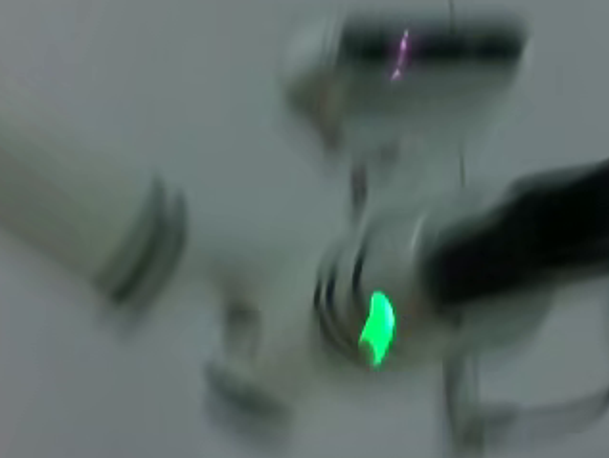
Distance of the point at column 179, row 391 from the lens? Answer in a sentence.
The point at column 179, row 391 sits about 782 mm away.
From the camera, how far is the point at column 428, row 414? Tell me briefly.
Roughly 787 mm from the viewpoint.
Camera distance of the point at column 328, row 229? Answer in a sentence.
I'd estimate 763 mm.
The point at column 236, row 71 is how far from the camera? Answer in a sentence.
Its depth is about 745 mm.
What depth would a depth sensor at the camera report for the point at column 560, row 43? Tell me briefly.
Estimated at 743 mm.
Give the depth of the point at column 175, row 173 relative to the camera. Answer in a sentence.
It's about 757 mm away.
